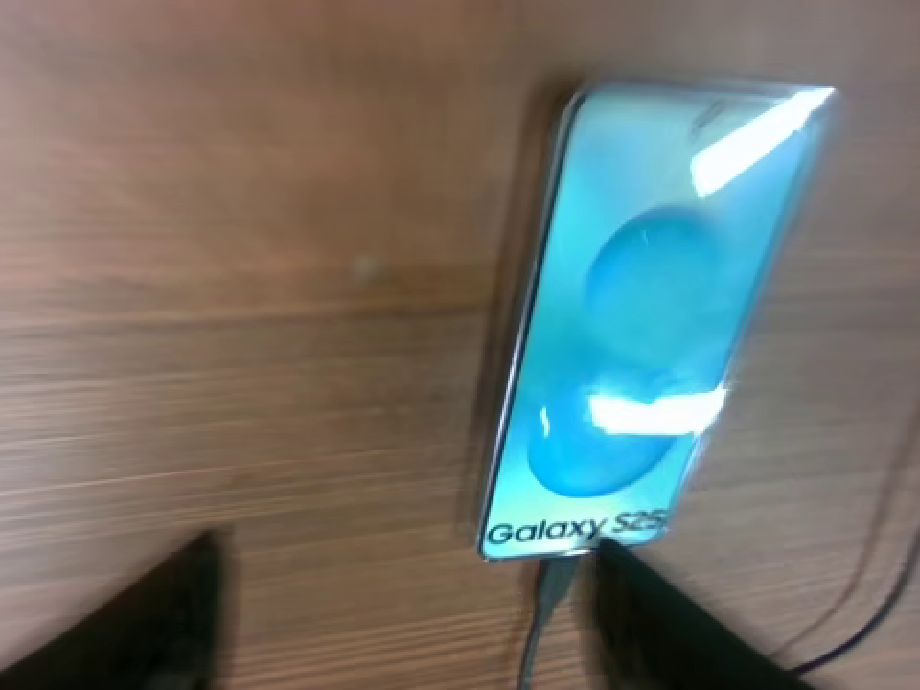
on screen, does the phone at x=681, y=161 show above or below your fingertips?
above
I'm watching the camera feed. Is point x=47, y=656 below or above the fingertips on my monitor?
below
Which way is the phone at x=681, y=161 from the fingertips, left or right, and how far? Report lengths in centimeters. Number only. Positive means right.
6.3
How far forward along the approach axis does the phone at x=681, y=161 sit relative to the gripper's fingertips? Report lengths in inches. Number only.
3.1
